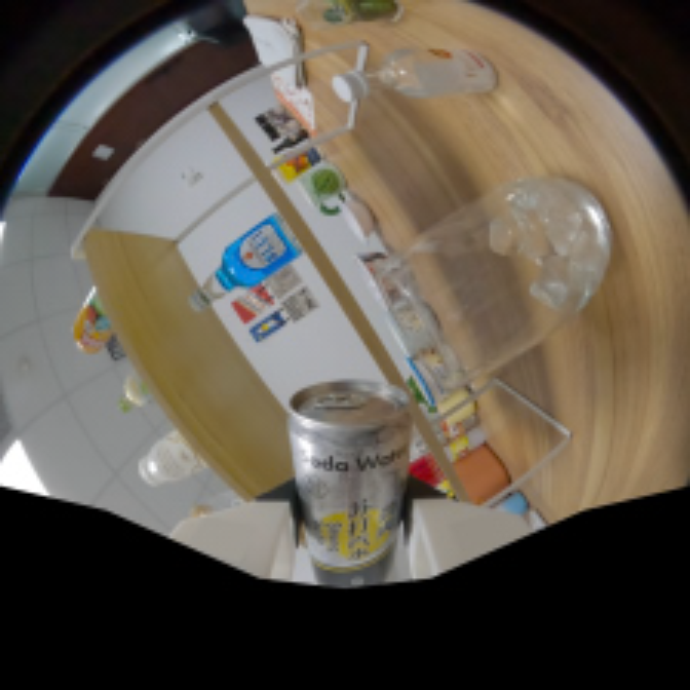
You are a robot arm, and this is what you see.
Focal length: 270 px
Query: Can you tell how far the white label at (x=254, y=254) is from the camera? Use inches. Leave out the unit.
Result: 6.8
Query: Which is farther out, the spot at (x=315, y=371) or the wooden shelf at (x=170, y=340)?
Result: spot at (x=315, y=371)
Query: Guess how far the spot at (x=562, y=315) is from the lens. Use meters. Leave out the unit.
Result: 0.086
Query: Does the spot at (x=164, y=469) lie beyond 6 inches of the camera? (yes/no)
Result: Yes
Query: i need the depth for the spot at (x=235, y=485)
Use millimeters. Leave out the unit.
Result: 204
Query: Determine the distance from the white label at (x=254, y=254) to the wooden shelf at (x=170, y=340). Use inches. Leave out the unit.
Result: 5.5
